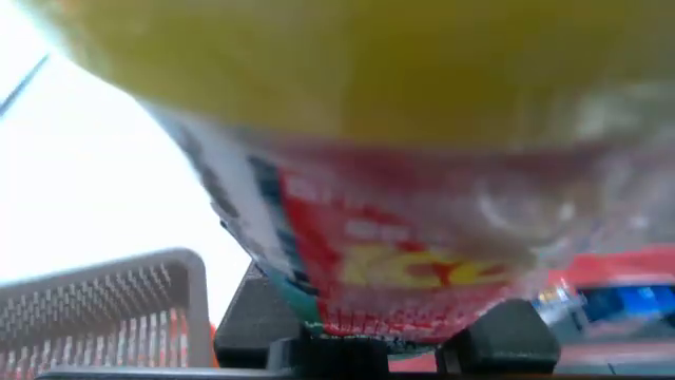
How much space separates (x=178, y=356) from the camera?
1.232ft

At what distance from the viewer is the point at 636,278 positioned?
35.2cm

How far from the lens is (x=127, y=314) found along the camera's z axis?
395 mm
